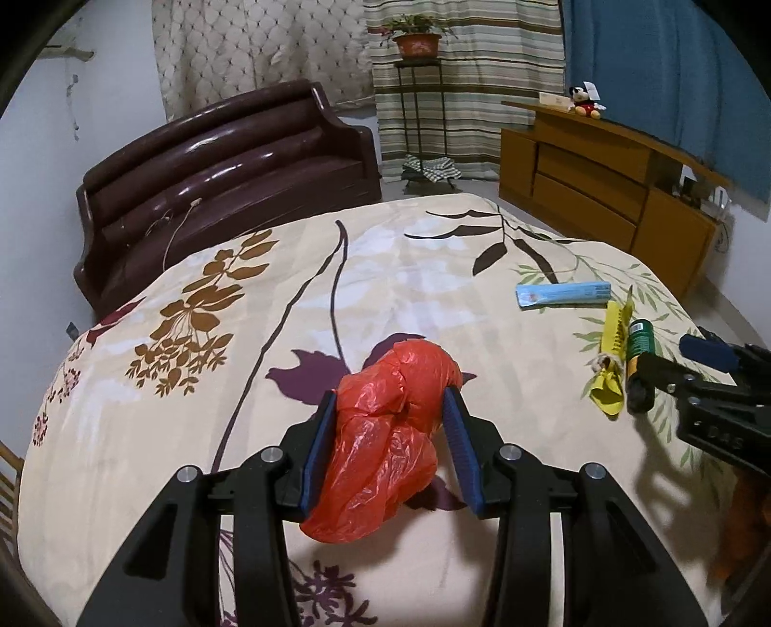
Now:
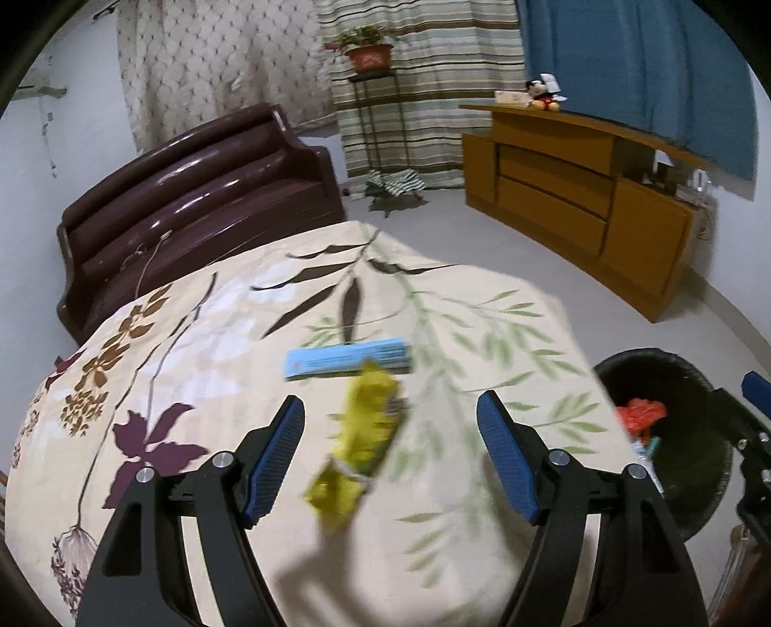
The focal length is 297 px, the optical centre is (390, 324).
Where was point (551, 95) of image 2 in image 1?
[592, 103]
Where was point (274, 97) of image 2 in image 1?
[314, 75]
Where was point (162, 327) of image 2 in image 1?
[291, 267]
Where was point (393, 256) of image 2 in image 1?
[531, 227]
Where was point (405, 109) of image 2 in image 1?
[445, 98]
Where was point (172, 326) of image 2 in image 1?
[313, 265]
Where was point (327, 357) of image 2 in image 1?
[554, 291]
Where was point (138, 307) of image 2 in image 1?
[226, 252]
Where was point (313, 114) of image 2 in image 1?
[351, 95]
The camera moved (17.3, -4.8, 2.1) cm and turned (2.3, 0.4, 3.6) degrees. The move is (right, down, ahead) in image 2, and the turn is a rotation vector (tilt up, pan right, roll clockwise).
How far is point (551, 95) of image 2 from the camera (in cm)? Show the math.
In image 1: (592, 103)
Lens distortion: too large to triangulate
Depth by eye ≈ 95.0 cm
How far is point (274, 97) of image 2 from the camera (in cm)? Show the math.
In image 1: (314, 75)
Lens distortion: too large to triangulate
Depth by eye ≈ 160.4 cm
